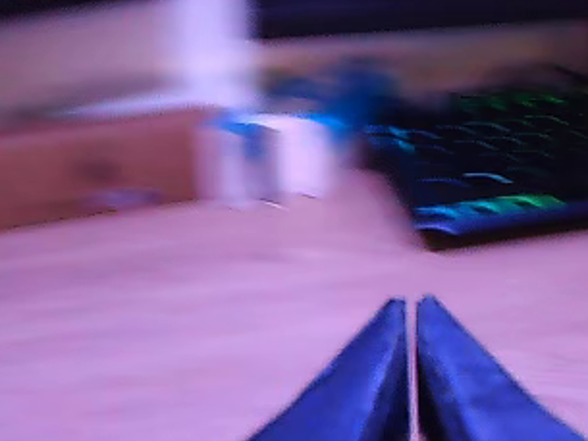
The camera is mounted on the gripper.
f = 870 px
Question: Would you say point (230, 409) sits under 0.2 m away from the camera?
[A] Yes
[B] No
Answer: B

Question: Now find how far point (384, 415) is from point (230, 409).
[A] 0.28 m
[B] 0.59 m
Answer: A

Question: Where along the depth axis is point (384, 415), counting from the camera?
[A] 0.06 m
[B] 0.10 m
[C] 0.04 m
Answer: B

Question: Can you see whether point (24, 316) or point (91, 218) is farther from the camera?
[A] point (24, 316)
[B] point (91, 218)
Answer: B

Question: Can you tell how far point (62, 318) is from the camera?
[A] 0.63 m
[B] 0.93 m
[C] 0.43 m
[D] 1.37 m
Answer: C

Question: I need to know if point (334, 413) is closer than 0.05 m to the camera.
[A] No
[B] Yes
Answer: A

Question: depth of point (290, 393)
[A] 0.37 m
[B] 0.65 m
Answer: A

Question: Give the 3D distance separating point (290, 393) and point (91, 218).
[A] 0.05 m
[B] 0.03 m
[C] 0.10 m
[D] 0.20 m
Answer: D

